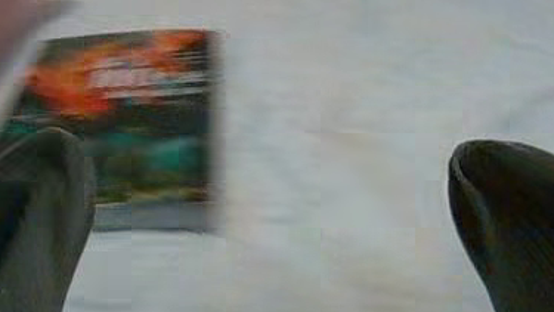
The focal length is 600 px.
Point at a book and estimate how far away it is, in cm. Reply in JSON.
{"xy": [123, 119], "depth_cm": 39.8}
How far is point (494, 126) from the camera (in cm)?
41.8
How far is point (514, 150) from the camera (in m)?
0.09
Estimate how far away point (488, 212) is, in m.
0.09
